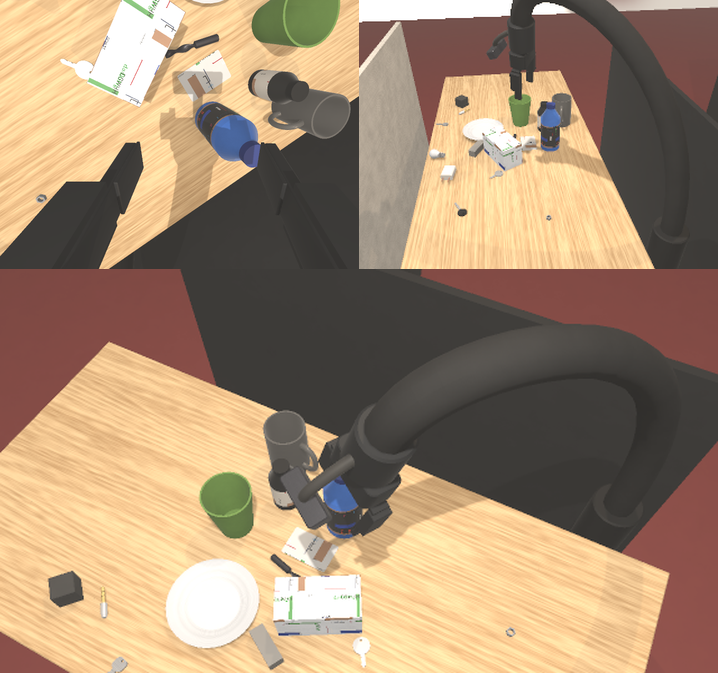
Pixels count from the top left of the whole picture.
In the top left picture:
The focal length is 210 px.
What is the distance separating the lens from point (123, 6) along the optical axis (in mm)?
241

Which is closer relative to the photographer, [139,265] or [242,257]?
[242,257]

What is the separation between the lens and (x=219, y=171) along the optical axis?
43.7cm

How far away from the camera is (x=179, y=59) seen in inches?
13.65

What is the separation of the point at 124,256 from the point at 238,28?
0.523 meters

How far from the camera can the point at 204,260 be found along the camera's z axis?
65.3cm

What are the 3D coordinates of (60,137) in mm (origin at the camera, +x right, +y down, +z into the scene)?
(-196, 6, 361)

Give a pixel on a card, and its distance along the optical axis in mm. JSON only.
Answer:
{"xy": [204, 75], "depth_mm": 361}

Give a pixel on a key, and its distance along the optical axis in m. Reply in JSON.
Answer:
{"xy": [80, 67], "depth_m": 0.326}

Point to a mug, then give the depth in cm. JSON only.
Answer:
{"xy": [305, 109], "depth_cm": 31.3}

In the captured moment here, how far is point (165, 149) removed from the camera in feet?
1.307

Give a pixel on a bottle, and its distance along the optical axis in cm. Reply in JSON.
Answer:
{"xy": [228, 133], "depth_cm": 26.2}

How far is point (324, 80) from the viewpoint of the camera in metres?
0.404

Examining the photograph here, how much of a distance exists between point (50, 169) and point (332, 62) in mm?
574

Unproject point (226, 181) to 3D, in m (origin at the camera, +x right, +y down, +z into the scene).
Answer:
(0.104, 0.104, 0.448)

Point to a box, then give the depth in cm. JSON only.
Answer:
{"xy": [135, 47], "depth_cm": 25.8}

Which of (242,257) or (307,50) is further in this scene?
(242,257)

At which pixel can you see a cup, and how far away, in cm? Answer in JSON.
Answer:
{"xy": [299, 22], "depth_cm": 31.3}

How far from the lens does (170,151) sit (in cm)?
40.1

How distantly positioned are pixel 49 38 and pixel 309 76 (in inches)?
18.06

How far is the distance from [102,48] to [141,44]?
0.148ft

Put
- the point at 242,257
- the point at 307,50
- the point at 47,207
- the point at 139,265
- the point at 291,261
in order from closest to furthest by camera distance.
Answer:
the point at 47,207, the point at 307,50, the point at 291,261, the point at 242,257, the point at 139,265

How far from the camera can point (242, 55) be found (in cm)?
36.0
